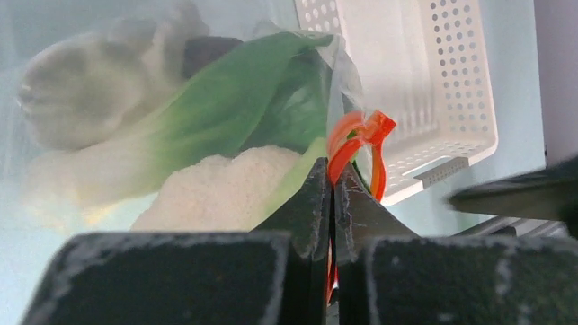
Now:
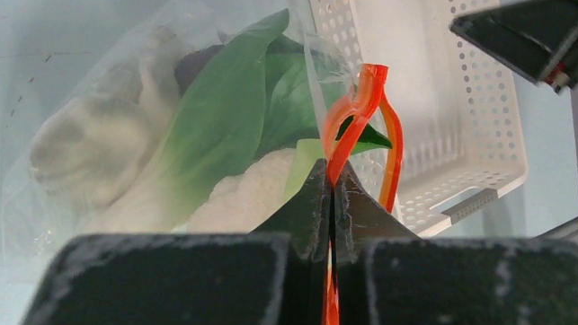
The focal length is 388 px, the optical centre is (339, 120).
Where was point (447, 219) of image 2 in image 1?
[419, 183]
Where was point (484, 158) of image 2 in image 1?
[456, 130]
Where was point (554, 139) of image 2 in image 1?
[523, 119]
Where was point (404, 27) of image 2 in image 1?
out of view
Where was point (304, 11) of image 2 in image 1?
out of view
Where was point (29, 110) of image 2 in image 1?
out of view
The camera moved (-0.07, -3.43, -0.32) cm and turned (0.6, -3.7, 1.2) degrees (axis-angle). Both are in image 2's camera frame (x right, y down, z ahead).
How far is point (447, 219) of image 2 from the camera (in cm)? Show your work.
Same point in image 1: (419, 183)
Lens distortion: small
With the camera's turn undone = (419, 183) rotated by (-0.6, 3.7, -1.2) degrees = (447, 186)
Parallax in y = 186 - 219 = -33 px
Pixels from centre = 186 - 120 = 66 px
Depth = (focal length × move down - pixels from centre × move ahead) / parallax = (388 × (-3.43) - 66 × (-0.32)) / (-33) = (-1330.84 - (-21.12)) / (-33) = -1309.72 / (-33) = 39.7 cm
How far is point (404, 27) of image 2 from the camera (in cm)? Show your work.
Same point in image 1: out of view, so can't triangulate
Estimated depth ≈ 47.3 cm
